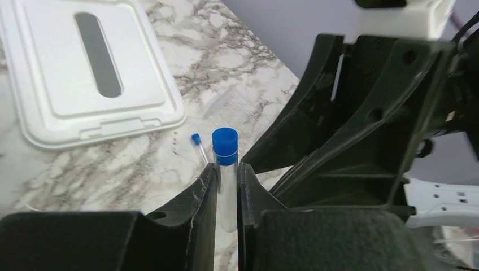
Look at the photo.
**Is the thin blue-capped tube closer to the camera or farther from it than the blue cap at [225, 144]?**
Farther.

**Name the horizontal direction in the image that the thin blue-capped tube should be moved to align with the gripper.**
Right.

